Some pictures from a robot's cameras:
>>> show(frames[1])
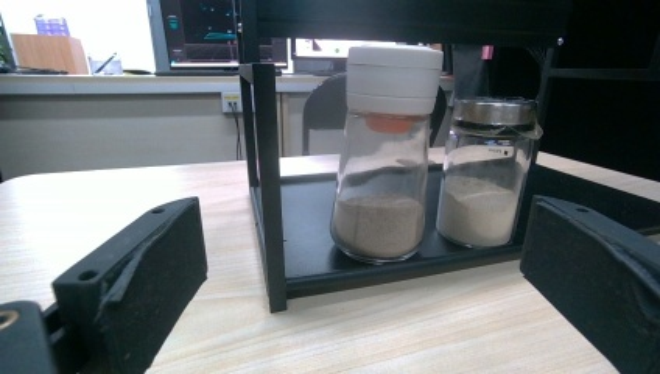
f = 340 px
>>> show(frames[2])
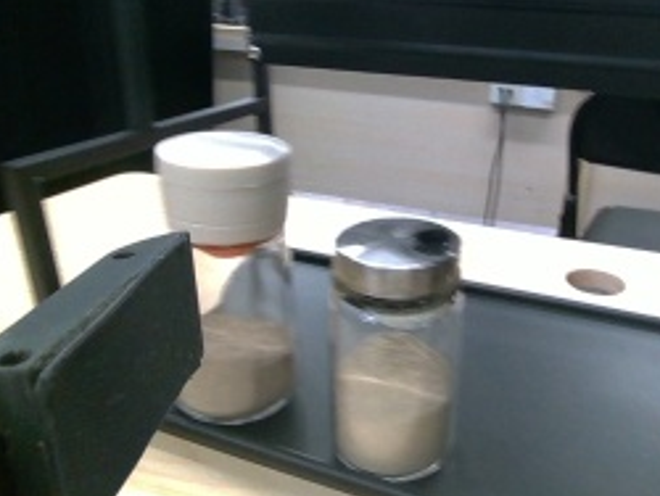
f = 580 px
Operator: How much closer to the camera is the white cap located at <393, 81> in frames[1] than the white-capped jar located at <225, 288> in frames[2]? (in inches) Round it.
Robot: 2in
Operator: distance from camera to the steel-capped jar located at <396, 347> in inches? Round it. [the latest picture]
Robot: about 9in
